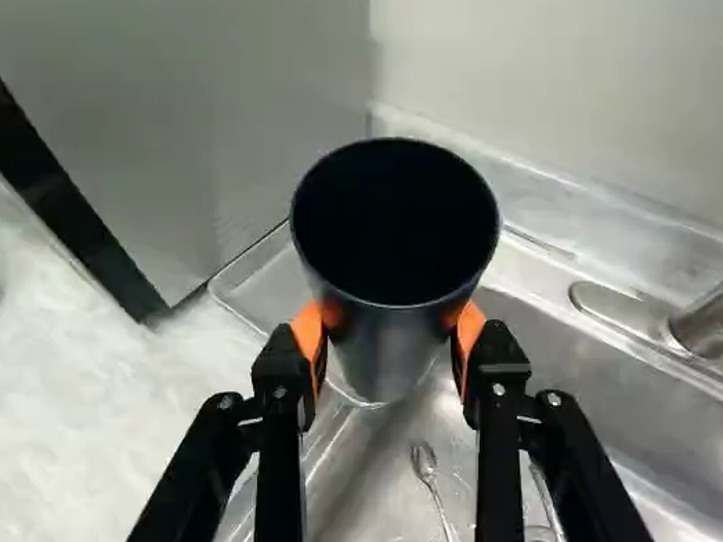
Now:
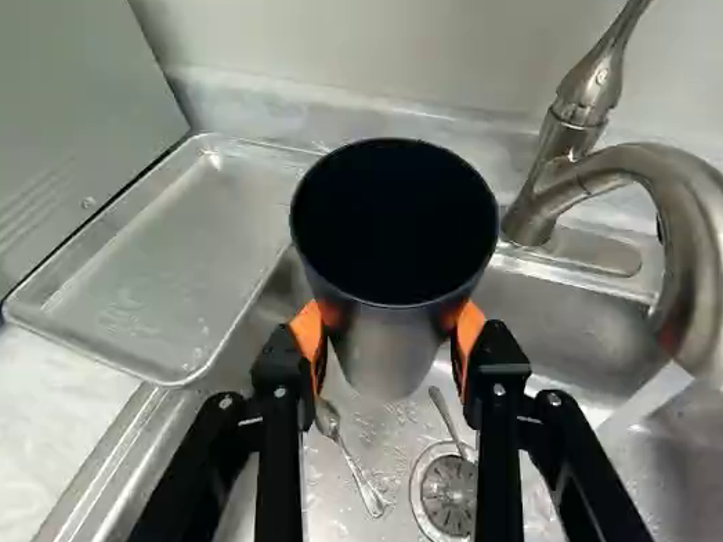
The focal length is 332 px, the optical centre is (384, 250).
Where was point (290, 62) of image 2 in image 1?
[481, 121]
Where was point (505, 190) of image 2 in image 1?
[668, 286]
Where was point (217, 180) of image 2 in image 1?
hidden
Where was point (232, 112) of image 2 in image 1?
hidden
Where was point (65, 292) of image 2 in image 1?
[251, 282]
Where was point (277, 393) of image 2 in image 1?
on the gripper
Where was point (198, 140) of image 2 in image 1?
hidden
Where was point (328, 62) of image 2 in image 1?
[519, 129]
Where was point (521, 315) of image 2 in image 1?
[662, 420]
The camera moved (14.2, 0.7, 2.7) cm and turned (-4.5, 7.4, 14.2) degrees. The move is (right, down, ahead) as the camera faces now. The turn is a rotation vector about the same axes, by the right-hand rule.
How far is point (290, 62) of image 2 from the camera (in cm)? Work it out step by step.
In image 1: (481, 121)
Lens distortion: small
With the camera's turn undone = (481, 121) rotated by (4.5, -7.4, -14.2) degrees = (401, 78)
Disparity in x = 401 − 290 = 111 px
Pixels from centre = 401 − 384 = 17 px
Depth = (focal length × move right − pixels from centre × move ahead) / disparity = (332 × 14.2 − 17 × 2.7) / 111 = (4714.4 − 45.9) / 111 = 4668.5 / 111 = 42.1 cm
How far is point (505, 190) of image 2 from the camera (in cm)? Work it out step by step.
In image 1: (668, 286)
Lens distortion: small
With the camera's turn undone = (668, 286) rotated by (4.5, -7.4, -14.2) degrees = (599, 199)
Disparity in x = 599 − 505 = 94 px
Pixels from centre = 599 − 384 = 215 px
Depth = (focal length × move right − pixels from centre × move ahead) / disparity = (332 × 14.2 − 215 × 2.7) / 94 = (4714.4 − 580.5) / 94 = 4133.9 / 94 = 44.0 cm
